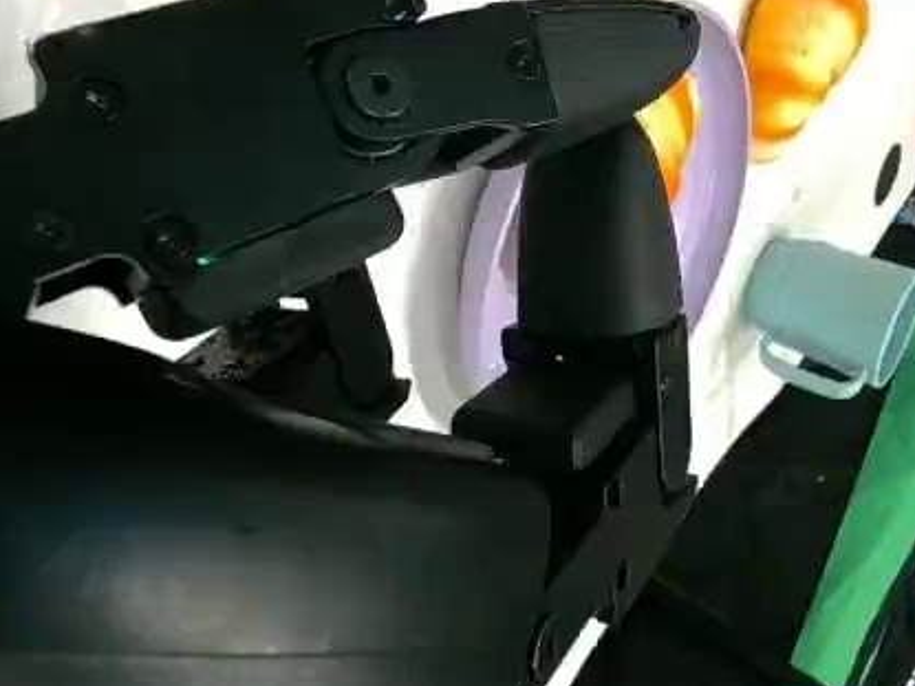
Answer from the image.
| true width of the mug | 11.3cm |
| range the plate near [486, 248] to the table bread near [805, 27] | 22.4cm |
| the mug depth (from camera) | 52.6cm |
| nearer item, the table bread vs the plate | The plate |
